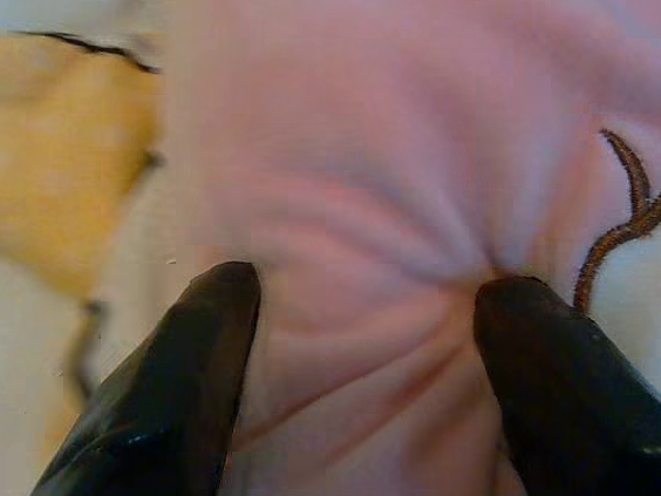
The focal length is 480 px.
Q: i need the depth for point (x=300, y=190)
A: 91mm
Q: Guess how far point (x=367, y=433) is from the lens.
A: 83mm
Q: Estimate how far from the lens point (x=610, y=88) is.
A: 91mm
